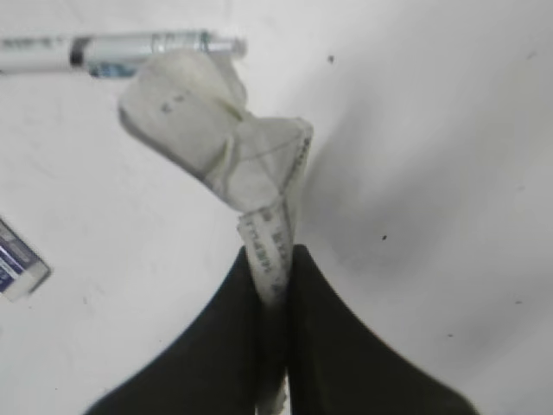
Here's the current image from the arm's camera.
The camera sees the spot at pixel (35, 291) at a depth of 0.205 m.
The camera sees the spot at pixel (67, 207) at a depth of 0.188 m.
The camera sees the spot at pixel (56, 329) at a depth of 0.211 m.
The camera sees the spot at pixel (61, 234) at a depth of 0.193 m.
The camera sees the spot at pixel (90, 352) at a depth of 0.212 m.
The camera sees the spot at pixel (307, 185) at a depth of 0.170 m.
